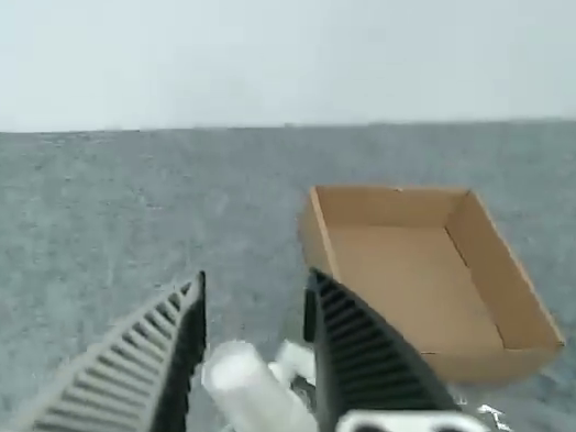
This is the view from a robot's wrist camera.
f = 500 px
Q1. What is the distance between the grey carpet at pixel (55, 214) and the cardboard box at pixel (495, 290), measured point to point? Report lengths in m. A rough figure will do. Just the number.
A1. 0.34

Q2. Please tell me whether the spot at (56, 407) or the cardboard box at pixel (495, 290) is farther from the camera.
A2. cardboard box at pixel (495, 290)

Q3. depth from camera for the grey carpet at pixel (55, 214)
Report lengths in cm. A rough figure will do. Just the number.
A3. 37

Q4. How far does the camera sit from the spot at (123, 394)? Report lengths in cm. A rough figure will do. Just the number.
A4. 8

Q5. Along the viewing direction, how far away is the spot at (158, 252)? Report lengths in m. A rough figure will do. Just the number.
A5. 0.37

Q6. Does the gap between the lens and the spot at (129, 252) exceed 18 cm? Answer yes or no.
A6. yes

